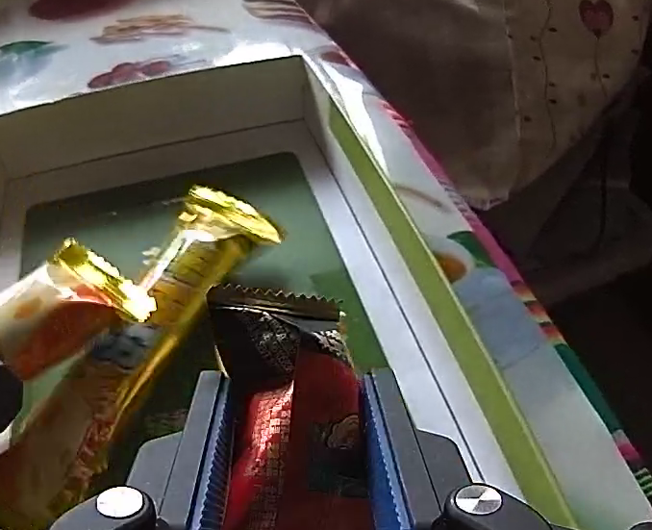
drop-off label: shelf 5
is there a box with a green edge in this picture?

yes, there is

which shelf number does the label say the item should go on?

the label says it should go on shelf 5.

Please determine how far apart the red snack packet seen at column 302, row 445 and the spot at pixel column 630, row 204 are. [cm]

70.1 centimeters

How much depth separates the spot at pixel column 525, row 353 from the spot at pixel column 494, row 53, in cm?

37.3 centimeters

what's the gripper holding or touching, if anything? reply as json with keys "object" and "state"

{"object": "red and black wrapped snack", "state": "between the gripper's jaws"}

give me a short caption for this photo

robot gripper at a box of wrapped snacks

